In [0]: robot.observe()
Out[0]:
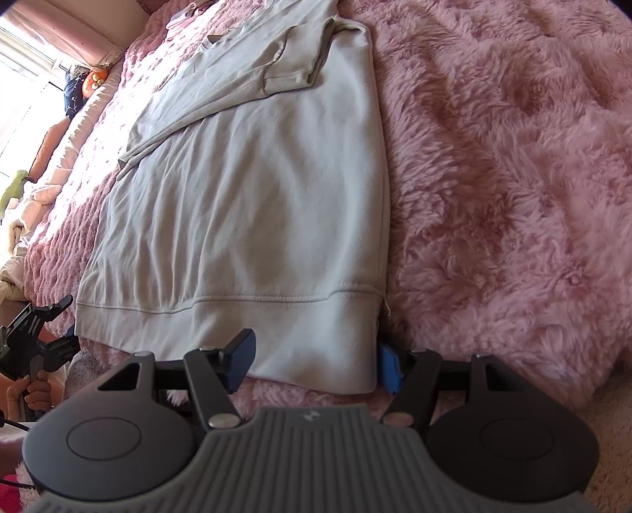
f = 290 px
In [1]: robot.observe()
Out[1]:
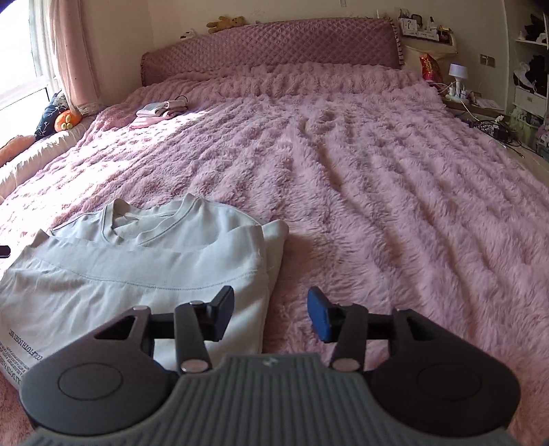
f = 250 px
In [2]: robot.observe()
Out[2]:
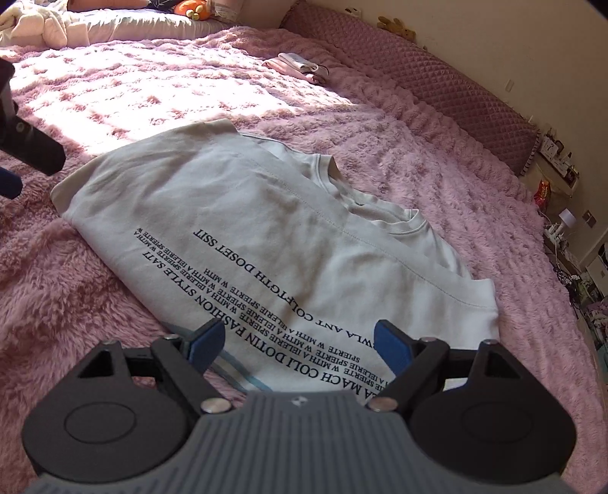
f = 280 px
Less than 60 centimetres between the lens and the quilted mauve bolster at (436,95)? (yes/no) No
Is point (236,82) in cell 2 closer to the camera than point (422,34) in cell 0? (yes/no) No
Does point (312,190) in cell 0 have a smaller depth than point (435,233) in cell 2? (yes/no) Yes
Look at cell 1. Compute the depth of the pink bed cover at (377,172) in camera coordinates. About 40.7 centimetres
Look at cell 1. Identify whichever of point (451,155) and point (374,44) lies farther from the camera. Point (374,44)
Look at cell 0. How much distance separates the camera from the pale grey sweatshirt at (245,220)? About 20.5 centimetres
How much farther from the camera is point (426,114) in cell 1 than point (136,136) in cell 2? 38.4 centimetres
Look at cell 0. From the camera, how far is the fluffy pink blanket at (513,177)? About 11.5 centimetres
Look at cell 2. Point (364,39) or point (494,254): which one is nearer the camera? Point (494,254)
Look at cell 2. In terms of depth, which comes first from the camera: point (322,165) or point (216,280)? Point (216,280)
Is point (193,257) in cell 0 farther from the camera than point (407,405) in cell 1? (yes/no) Yes
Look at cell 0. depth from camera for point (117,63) About 121.9 centimetres
